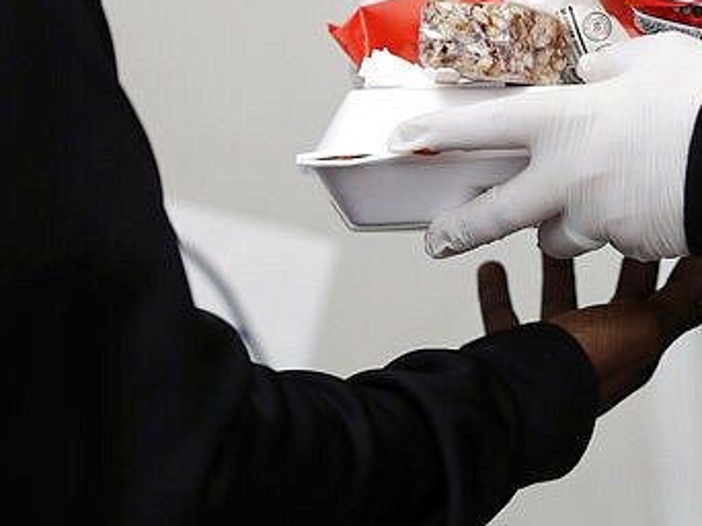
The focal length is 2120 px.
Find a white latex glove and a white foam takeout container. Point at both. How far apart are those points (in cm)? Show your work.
White latex glove: pixel (581, 153), depth ~ 116.2 cm
White foam takeout container: pixel (403, 175), depth ~ 118.0 cm
Offset across the image ~ 10.0 cm
Depth offset = 118.0 - 116.2 = 1.8 cm
Total distance = sqrt(offset across the image**2 + depth offset**2) = sqrt(10.0**2 + 1.8**2) = 10.2 cm
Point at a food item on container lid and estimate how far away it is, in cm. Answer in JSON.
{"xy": [608, 5], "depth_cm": 122.0}
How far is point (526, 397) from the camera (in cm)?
116.3
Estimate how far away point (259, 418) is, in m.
1.071
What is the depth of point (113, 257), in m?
1.025
